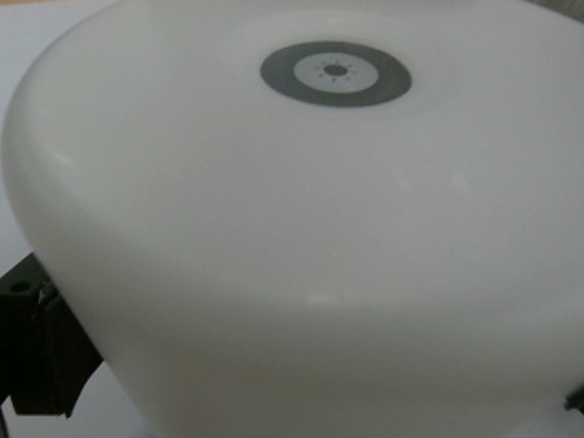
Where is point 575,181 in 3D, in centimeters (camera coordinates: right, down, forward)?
(3.2, -0.4, 4.7)

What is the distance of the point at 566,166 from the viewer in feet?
0.16

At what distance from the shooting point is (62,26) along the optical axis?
30.6 centimetres

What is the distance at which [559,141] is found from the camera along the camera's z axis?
0.166ft

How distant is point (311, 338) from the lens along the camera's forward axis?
0.04 meters

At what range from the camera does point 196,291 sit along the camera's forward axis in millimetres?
37

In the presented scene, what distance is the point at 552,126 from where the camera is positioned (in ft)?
0.17

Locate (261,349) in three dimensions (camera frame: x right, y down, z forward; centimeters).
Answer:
(-0.3, 1.2, 3.7)

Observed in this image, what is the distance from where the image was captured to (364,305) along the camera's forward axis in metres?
0.04

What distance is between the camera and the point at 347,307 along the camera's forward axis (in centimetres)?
3.7

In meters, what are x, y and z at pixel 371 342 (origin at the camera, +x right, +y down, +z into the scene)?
(0.007, 0.011, 0.036)

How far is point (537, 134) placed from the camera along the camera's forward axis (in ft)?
0.17
